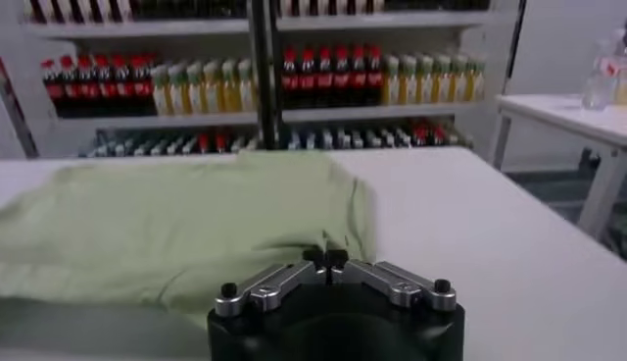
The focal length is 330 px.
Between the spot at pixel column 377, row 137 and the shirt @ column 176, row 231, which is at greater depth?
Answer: spot at pixel column 377, row 137
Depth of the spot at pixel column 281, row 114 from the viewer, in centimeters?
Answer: 135.1
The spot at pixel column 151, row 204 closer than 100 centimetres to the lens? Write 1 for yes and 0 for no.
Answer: 1
